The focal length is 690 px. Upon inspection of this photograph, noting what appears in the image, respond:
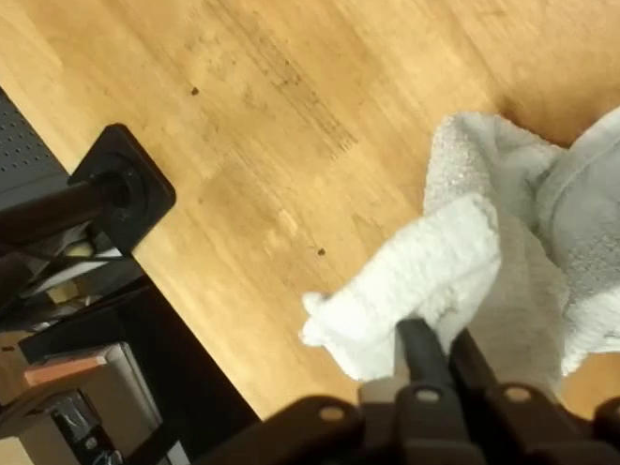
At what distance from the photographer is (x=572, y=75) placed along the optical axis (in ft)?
1.165

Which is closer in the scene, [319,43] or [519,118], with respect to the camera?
[519,118]

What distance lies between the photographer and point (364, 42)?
1.328 feet

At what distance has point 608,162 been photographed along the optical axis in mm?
341

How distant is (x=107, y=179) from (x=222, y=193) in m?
0.089

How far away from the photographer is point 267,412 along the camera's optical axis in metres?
0.544

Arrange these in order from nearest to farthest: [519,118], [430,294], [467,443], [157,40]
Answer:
[467,443], [430,294], [519,118], [157,40]

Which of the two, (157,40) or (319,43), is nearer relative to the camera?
(319,43)

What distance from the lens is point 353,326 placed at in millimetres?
174

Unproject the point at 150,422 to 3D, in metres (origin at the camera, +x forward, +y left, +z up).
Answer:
(1.229, 0.289, -0.345)

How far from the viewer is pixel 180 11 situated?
461 mm

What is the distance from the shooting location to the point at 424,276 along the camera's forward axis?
0.552 ft

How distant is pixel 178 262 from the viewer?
0.542 metres

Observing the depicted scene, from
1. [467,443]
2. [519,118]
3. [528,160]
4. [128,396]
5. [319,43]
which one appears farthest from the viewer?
[128,396]

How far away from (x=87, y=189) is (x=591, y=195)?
13.31 inches

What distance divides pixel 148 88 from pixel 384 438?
1.386ft

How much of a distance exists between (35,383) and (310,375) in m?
0.994

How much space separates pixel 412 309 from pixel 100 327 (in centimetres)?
120.1

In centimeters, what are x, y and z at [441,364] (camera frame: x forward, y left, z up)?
(14.4, -2.8, -2.8)

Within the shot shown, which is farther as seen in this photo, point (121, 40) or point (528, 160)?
point (121, 40)

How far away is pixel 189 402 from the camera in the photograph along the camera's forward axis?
4.245ft

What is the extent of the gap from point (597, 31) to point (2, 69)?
0.451m

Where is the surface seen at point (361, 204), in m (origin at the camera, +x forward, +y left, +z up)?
(0.442, -0.033, 0.017)
